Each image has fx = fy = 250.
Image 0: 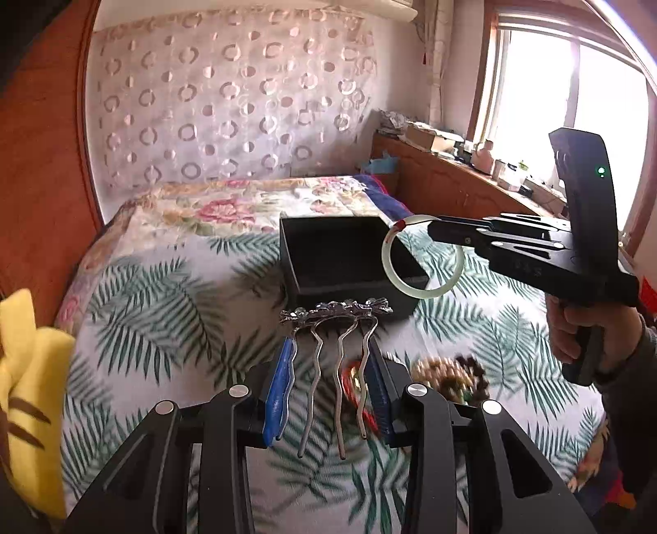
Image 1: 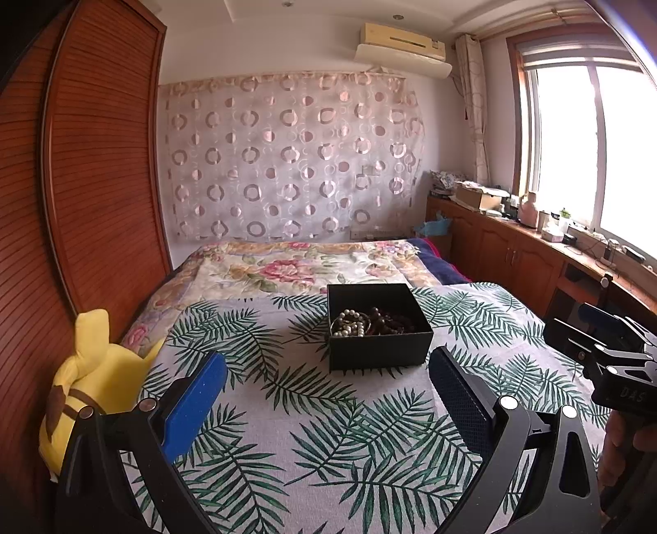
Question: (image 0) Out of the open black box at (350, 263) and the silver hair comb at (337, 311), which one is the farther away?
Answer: The open black box.

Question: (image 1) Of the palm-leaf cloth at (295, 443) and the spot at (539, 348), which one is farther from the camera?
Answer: The spot at (539, 348).

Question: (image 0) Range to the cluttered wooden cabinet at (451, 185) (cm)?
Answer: 141 cm.

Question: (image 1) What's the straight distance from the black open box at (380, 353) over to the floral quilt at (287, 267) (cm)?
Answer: 102 cm.

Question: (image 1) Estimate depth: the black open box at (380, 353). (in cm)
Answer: 29 cm.

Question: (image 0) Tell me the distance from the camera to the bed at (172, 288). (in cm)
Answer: 25 cm.

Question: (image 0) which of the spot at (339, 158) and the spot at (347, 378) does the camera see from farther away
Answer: The spot at (339, 158).

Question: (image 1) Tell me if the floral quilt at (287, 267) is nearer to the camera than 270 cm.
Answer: Yes.

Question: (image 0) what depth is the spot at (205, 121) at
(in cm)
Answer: 145 cm.

